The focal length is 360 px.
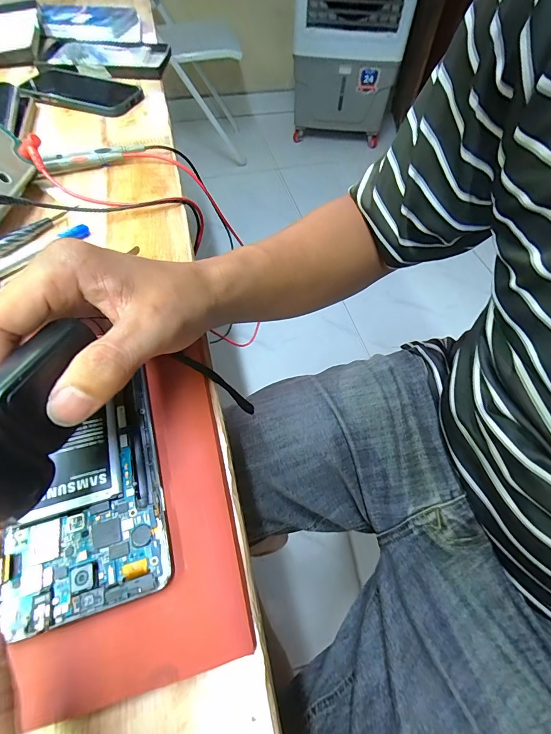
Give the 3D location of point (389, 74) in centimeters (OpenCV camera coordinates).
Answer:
(52.0, -133.6, 162.2)

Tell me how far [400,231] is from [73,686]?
1.160ft

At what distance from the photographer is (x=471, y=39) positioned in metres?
0.213

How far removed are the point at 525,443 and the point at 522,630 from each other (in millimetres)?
159

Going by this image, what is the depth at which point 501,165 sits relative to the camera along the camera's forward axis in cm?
22.4

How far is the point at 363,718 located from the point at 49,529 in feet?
0.988

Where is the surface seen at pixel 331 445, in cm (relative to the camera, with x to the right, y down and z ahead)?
(5.4, 7.6, 34.6)

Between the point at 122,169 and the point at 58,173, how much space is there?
2.54 inches

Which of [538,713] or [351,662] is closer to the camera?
[538,713]

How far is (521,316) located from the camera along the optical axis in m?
0.235

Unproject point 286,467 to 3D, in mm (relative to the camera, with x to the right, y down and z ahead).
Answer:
(10, 96, 339)

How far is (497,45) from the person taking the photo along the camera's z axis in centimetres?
19.7

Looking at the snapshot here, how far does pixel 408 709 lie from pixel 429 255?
0.382 metres

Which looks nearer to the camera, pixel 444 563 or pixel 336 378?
pixel 444 563

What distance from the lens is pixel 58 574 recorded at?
0.166m

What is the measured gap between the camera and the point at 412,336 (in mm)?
1230

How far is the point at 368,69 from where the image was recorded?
1588mm

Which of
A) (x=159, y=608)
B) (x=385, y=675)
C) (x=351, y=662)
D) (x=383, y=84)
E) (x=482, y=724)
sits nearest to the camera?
(x=159, y=608)

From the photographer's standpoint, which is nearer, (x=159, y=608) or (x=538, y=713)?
(x=159, y=608)

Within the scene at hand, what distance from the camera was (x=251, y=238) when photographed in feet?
5.575

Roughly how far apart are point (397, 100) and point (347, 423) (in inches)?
83.90

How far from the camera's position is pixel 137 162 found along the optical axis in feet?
1.277

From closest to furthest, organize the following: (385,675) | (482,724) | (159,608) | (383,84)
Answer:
(159,608)
(482,724)
(385,675)
(383,84)
